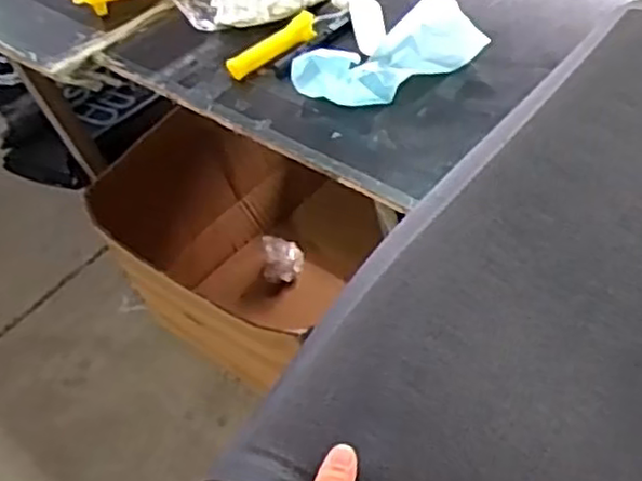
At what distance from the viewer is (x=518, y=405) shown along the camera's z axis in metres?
0.56

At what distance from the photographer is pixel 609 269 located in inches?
25.67

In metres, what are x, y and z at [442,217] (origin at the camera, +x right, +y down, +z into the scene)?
(0.114, -0.021, 0.673)

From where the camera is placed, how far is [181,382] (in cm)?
181.4

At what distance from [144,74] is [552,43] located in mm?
546

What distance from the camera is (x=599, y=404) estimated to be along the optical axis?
56.6cm

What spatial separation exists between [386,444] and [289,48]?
66.8 centimetres

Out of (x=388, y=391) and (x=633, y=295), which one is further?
(x=633, y=295)

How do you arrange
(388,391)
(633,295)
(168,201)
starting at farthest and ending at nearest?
(168,201), (633,295), (388,391)

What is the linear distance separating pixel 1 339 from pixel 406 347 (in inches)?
64.07

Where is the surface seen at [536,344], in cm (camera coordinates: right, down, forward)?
(18.0, 8.7, 59.5)

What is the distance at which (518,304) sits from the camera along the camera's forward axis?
24.24 inches

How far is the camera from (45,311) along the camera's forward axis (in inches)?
79.17

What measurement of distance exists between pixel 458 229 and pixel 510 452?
214mm

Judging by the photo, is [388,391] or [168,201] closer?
[388,391]

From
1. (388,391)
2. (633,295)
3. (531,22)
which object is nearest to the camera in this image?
(388,391)

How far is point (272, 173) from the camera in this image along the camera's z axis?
2007 mm

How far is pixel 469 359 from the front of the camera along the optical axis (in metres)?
0.57

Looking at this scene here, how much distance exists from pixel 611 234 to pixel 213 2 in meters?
0.70

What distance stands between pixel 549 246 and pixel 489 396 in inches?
6.97

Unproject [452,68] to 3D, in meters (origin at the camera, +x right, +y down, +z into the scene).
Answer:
(0.176, -0.229, 0.960)

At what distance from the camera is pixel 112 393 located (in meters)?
1.85
